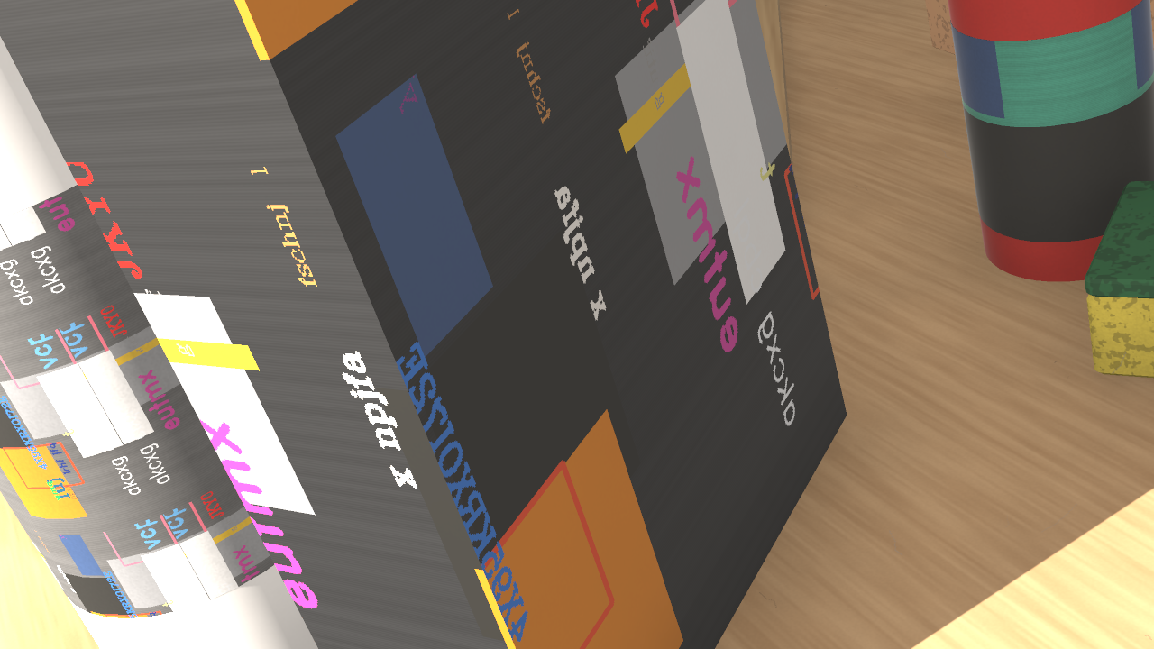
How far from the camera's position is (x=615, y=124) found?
29.1 cm

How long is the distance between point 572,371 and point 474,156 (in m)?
0.054

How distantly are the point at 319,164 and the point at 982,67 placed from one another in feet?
0.860

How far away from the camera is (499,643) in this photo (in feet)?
0.890

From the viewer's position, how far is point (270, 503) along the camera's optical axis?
284 millimetres

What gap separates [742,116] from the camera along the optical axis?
341 mm

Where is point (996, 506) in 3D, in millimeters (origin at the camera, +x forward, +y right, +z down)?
(359, 112, 48)

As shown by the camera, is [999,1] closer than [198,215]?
No

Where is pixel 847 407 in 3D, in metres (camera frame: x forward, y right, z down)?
(0.413, 0.083, 0.026)

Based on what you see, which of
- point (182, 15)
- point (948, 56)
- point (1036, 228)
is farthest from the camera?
point (948, 56)

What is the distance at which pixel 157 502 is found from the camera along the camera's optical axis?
337 millimetres

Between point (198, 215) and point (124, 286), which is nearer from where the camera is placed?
point (198, 215)

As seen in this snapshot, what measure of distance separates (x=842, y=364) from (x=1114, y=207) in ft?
0.319

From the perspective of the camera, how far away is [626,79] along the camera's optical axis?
11.56 inches

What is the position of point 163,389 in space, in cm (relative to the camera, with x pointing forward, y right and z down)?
(32.7, -10.0, 1.6)

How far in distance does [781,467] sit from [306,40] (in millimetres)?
205

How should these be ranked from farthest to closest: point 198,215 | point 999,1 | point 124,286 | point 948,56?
point 948,56
point 999,1
point 124,286
point 198,215

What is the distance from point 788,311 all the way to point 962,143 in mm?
206

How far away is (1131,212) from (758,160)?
0.126 m

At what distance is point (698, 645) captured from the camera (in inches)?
13.19

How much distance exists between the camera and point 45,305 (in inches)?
12.12

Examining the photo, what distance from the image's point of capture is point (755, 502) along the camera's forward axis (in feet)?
1.176

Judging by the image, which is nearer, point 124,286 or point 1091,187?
point 124,286
